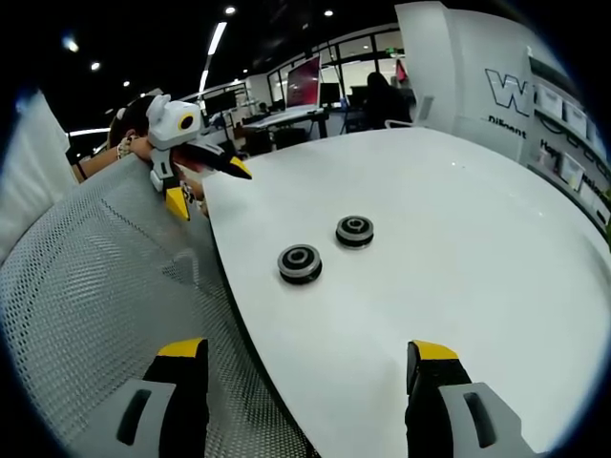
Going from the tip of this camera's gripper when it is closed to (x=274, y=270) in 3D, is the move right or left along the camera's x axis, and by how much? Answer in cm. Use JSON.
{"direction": "left", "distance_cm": 4.0}

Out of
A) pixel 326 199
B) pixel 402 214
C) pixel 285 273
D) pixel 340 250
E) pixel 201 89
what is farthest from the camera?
pixel 201 89

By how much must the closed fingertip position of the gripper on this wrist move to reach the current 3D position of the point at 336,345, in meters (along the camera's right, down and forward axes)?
(0.018, 0.019, 0.017)

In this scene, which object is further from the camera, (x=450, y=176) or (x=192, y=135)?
(x=450, y=176)

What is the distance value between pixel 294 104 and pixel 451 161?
2.275 feet

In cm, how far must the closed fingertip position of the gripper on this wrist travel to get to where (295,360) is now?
3.4

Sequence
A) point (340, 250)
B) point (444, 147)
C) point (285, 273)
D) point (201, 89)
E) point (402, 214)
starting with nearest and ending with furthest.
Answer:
point (285, 273) → point (340, 250) → point (402, 214) → point (444, 147) → point (201, 89)

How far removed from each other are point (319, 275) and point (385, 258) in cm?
7.3

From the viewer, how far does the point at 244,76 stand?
3.472 metres

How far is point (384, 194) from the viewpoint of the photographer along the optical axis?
1.001 ft

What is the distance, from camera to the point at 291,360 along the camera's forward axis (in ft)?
0.449

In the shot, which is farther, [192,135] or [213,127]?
[213,127]

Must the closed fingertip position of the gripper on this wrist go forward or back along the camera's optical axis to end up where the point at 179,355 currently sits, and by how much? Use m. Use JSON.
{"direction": "back", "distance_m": 0.052}

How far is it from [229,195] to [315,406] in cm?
38.4

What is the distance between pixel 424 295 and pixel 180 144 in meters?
0.376

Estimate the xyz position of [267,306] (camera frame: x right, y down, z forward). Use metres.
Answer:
(-0.037, 0.060, 0.178)

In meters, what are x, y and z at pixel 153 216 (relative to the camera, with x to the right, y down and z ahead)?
(-0.192, -0.033, 0.195)

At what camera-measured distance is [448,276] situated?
0.170 metres

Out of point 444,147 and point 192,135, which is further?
point 444,147

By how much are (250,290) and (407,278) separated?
15.7 cm

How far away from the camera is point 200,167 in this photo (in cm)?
29.2

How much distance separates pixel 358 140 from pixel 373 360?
2.158ft

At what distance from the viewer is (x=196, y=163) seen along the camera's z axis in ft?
0.933

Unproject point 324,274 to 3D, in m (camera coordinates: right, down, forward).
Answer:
(0.016, 0.032, 0.199)

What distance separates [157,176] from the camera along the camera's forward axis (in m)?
0.200

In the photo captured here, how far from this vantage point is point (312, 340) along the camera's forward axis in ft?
0.488

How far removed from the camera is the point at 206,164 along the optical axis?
0.940 feet
